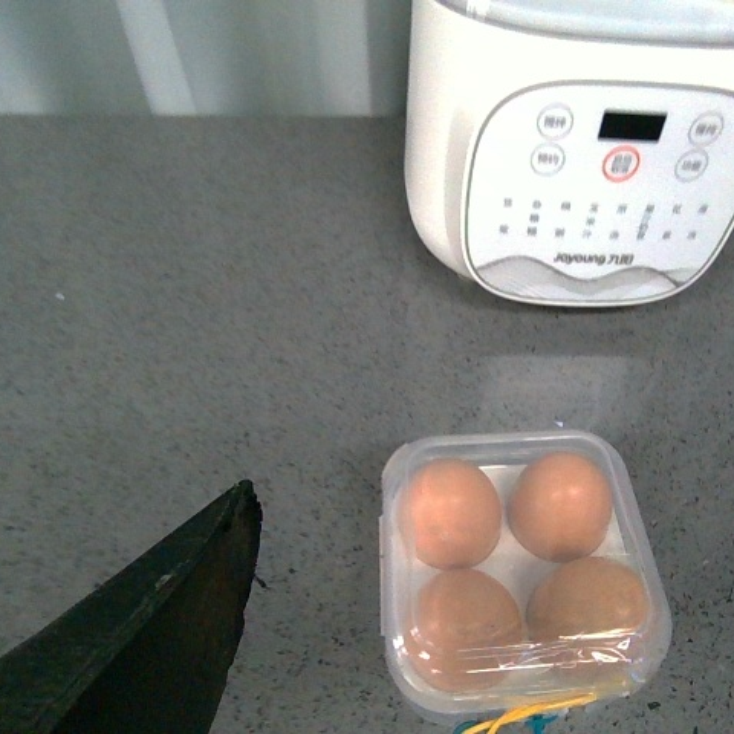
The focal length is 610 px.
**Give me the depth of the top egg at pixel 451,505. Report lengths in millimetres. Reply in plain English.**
From where the picture was taken, the top egg at pixel 451,505 is about 232 mm away.

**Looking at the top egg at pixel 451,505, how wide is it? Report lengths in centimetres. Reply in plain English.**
From the image, the width of the top egg at pixel 451,505 is estimated at 3.9 cm.

